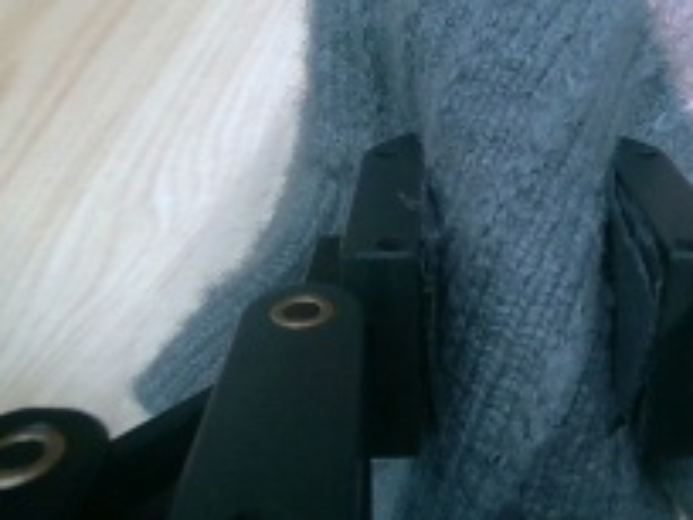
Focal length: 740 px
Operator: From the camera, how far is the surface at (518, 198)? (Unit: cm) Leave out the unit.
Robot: 9.1
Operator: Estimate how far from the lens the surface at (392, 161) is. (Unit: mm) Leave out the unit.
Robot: 101
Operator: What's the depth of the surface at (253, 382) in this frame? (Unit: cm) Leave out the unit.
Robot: 6.8
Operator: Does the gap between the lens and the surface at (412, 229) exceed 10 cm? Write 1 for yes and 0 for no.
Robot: 0
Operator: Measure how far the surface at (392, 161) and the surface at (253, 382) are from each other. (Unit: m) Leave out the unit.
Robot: 0.044
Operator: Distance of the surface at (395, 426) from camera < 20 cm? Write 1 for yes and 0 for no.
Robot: 1
